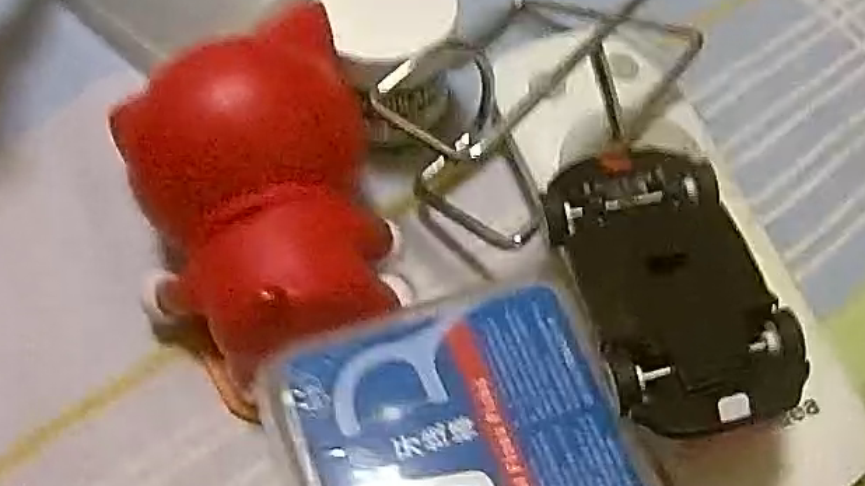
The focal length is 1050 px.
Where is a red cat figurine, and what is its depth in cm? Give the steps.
Pixel: (247, 139)
Endpoints: (163, 237), (358, 187)
Size in the image = sqrt((358 - 163)^2 + (237 - 187)^2) = 201 px
Physical size ≈ 3.8 cm
Distance from the camera = focal length * physical size / size in the image = 1050 * 3.8 / 201 = 19.9 cm
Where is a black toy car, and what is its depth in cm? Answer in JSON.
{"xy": [699, 341], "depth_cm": 16.7}
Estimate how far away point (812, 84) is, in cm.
24.9
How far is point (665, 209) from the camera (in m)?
0.187
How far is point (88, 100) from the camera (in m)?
0.228
